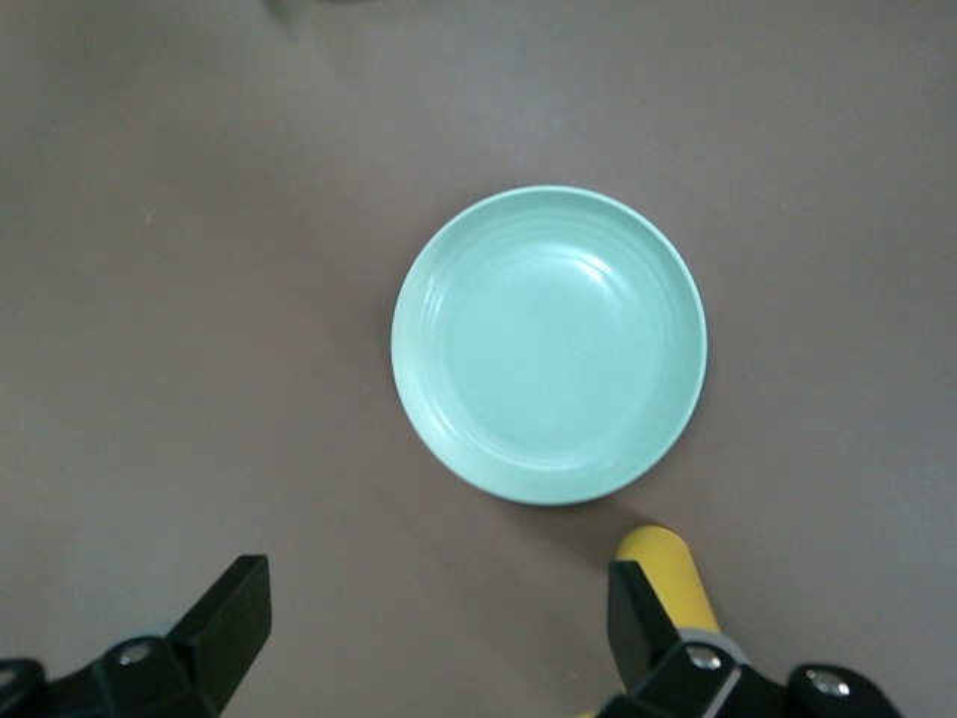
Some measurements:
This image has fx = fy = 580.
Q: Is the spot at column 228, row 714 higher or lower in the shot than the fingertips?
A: The spot at column 228, row 714 is lower in the shot.
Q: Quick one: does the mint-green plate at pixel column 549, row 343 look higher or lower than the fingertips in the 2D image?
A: In the 2D image, the mint-green plate at pixel column 549, row 343 appears higher than the fingertips.
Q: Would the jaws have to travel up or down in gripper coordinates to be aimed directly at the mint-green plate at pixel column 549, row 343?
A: In the tool frame, pointing straight at the mint-green plate at pixel column 549, row 343 requires the gripper to move up.
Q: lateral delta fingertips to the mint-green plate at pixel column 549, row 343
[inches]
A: 2.2 in to the right to line up with the mint-green plate at pixel column 549, row 343.
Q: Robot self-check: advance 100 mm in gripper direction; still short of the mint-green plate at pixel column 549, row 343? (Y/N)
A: Y.
